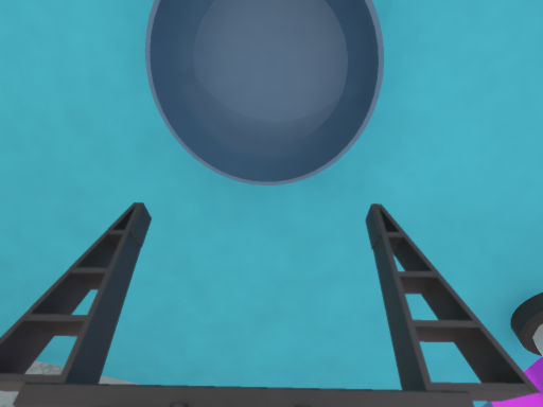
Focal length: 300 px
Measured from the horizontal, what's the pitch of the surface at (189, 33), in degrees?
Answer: 54
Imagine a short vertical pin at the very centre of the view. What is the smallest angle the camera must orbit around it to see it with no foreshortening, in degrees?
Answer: 58
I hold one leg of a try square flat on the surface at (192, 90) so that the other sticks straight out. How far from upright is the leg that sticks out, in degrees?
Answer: 53
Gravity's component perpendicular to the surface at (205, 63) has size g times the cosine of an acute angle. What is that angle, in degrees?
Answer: 0
